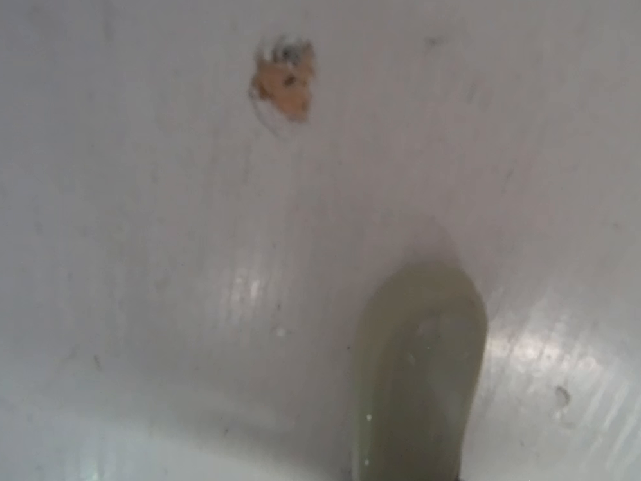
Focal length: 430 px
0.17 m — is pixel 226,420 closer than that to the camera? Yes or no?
Yes.
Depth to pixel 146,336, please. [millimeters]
82 mm.
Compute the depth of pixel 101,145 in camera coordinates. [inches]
3 in.
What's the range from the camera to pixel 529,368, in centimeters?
8 cm.
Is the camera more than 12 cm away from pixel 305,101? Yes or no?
No.
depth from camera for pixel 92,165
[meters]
0.07 m.
